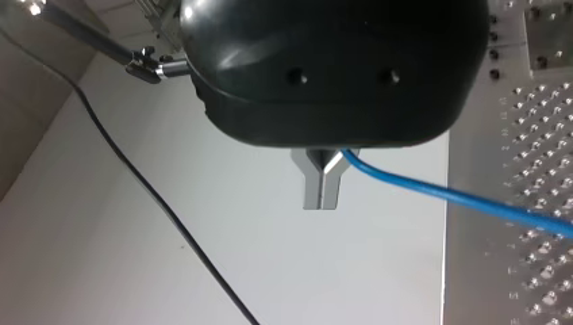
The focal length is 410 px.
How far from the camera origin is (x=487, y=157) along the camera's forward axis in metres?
0.381

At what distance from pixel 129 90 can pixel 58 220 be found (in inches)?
33.94

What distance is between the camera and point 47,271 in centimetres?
179.5

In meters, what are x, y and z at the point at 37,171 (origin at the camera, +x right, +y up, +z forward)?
(-1.431, 0.023, 2.323)

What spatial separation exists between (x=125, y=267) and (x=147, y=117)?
0.881 m

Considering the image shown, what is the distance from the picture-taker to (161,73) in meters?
0.769

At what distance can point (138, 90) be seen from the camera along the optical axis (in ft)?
7.843

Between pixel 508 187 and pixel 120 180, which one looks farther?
pixel 120 180

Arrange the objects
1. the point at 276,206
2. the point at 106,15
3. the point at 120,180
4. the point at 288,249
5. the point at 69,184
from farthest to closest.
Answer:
the point at 106,15
the point at 69,184
the point at 120,180
the point at 276,206
the point at 288,249

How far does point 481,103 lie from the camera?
418 millimetres

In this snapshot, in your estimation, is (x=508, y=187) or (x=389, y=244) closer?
(x=508, y=187)

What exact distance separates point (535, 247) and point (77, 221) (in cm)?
199.1

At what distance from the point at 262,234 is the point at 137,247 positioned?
56.4 centimetres

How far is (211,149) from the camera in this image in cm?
182.1

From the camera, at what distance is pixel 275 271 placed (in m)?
1.334

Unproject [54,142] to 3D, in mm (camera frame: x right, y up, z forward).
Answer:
(-1394, 191, 2432)

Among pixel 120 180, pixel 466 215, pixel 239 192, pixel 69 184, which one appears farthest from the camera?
pixel 69 184

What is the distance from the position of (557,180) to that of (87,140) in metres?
2.380

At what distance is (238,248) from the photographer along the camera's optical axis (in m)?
1.459

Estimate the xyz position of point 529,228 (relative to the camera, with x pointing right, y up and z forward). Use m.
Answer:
(0.192, -0.042, 0.332)

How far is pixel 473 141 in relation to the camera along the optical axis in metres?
0.397

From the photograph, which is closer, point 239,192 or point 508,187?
point 508,187

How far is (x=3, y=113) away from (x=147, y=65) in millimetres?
2040
